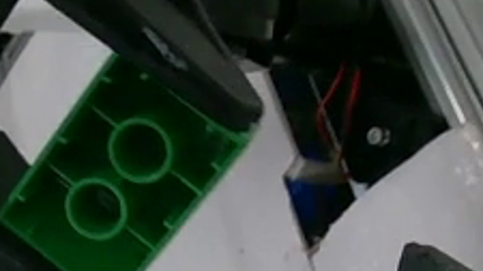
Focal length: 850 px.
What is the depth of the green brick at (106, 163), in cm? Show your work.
Real size ~ 3.0 cm
Endpoints: (61, 128), (181, 222)
Size in pixels = sqrt((181 - 61)**2 + (222 - 128)**2) = 152 px
Depth = focal length * real size / size in pixels = 850 * 3.0 / 152 = 16.8 cm
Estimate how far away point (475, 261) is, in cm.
42.7
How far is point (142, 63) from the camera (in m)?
0.153
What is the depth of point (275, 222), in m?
0.573
